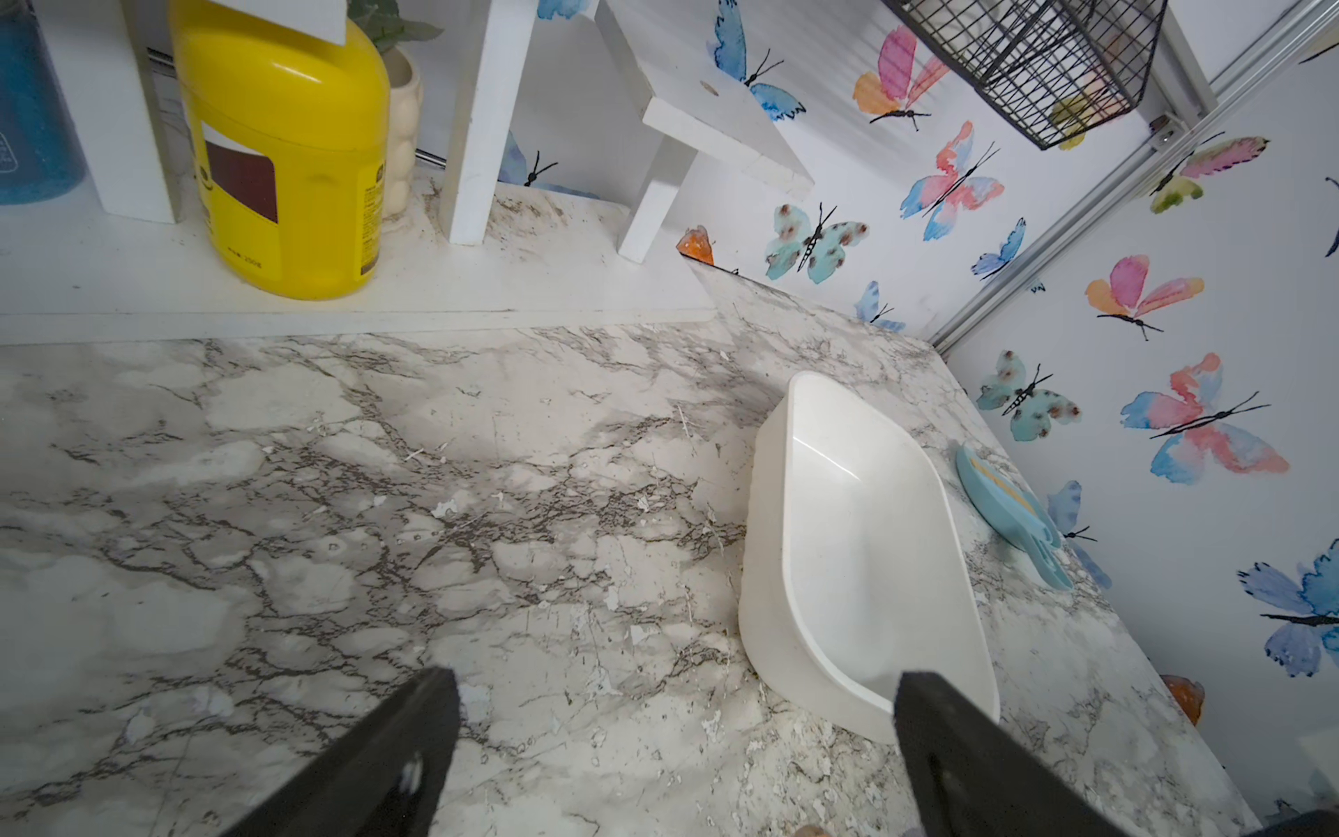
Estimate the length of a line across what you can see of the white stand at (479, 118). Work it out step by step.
Physical size ~ 3.2 cm
Opposite edges: (454, 113), (509, 124)
Size in the image = sqrt((509 - 454)**2 + (124 - 113)**2) = 56 px
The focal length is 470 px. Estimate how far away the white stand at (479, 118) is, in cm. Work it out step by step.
Depth = focal length * physical size / size in the image = 470 * 3.2 / 56 = 26.9 cm
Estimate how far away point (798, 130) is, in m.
0.49
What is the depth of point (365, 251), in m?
0.25
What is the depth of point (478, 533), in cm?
24.4
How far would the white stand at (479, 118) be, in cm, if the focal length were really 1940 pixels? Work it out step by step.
Depth = focal length * physical size / size in the image = 1940 * 3.2 / 56 = 110.9 cm
